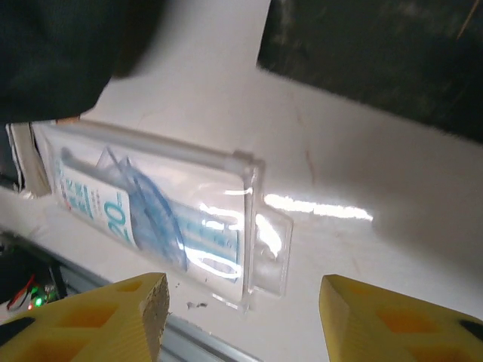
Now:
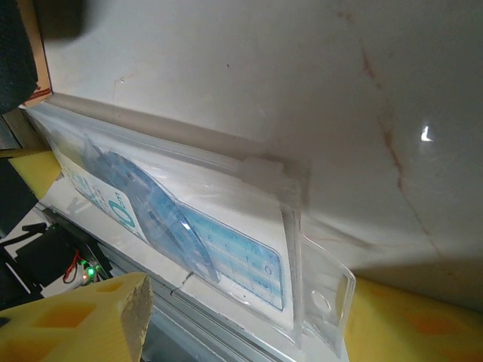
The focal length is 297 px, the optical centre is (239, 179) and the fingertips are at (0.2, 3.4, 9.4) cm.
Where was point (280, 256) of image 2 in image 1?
[239, 229]
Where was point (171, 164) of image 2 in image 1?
[172, 164]
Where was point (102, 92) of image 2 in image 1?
[130, 120]
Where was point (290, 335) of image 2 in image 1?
[238, 305]
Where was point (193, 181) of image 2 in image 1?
[185, 177]
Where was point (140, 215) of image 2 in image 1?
[134, 211]
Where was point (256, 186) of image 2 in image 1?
[231, 175]
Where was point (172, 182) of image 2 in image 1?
[168, 180]
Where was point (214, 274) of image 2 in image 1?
[185, 263]
